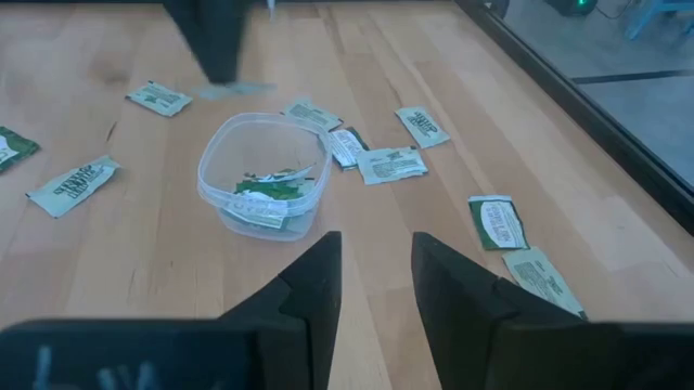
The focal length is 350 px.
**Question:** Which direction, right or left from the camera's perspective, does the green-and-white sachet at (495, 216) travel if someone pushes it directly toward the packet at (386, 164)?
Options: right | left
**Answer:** left

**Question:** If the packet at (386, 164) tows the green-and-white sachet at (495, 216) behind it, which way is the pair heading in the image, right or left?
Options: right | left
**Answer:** left

